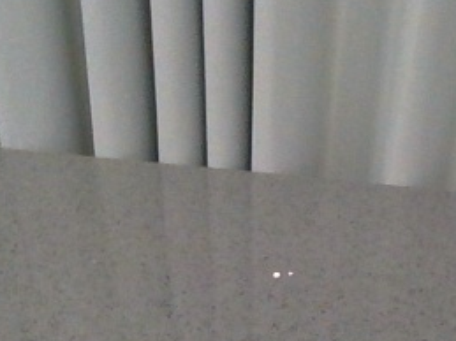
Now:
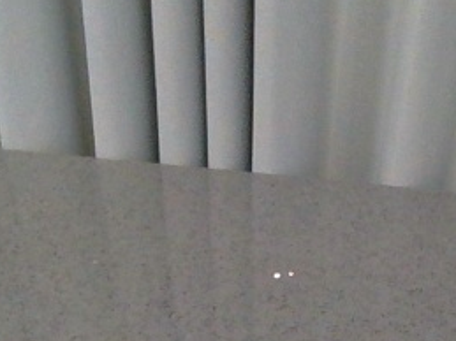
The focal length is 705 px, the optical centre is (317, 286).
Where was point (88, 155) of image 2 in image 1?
[87, 154]
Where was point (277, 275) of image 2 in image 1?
[276, 274]
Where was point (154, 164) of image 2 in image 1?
[153, 163]
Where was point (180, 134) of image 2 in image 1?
[179, 133]
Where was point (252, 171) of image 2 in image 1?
[251, 170]
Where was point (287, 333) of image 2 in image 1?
[287, 332]
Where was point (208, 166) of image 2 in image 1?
[207, 165]
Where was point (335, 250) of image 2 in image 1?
[334, 249]
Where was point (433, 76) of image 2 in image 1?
[433, 75]
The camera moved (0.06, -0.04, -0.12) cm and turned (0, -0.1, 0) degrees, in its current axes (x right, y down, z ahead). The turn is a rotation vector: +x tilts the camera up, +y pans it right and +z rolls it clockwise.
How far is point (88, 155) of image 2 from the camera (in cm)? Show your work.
In image 1: (87, 154)
Lens distortion: small
Without the rotation = (87, 154) rotated by (0, 0.1, 0) degrees = (88, 154)
Parallax in y = 154 - 155 = -1 px, too small to triangulate
Depth by eye ≈ 77.7 cm
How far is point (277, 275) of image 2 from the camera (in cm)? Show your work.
In image 1: (276, 274)
Lens distortion: small
Without the rotation = (276, 274) rotated by (0, 0.1, 0) degrees = (277, 274)
Parallax in y = 274 - 275 = -1 px, too small to triangulate
Depth by eye ≈ 57.0 cm
